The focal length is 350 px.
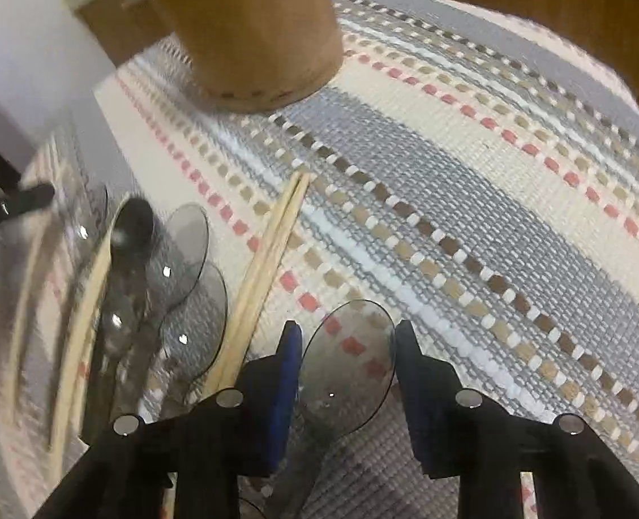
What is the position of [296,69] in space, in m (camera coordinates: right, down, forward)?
(-0.015, -0.104, 0.172)

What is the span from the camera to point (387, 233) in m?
0.147

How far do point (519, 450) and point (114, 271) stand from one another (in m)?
0.199

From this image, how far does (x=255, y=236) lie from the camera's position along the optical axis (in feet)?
0.534

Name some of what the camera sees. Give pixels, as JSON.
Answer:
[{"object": "clear spoon", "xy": [351, 363]}]

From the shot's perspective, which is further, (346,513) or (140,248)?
(140,248)

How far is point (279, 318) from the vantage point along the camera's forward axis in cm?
14.5

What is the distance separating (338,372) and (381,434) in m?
0.030

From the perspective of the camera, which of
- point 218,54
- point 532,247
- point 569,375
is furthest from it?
point 218,54

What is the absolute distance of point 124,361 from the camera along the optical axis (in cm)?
15.5

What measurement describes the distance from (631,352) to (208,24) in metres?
0.245

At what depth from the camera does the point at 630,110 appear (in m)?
0.135

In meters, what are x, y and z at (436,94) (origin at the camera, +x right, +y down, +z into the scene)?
(0.064, -0.092, 0.170)

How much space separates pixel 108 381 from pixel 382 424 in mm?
140

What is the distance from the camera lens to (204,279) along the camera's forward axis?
0.529 ft

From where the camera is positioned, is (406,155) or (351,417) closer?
(351,417)

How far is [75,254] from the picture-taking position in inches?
7.72

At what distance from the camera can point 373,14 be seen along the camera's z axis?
213mm
